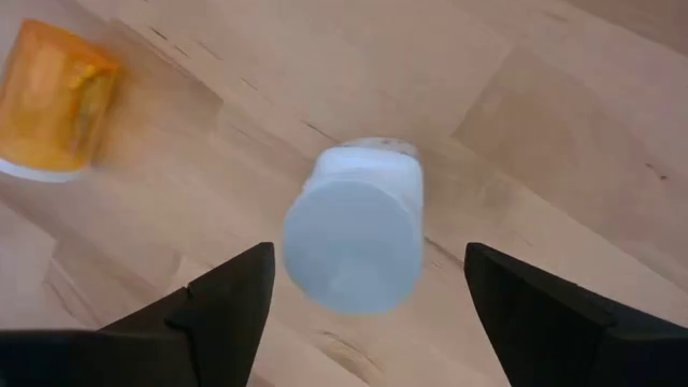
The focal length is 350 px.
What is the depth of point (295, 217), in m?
0.096
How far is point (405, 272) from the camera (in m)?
0.094
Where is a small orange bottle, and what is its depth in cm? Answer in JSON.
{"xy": [60, 73], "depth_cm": 16.1}
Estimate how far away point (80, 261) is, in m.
0.224
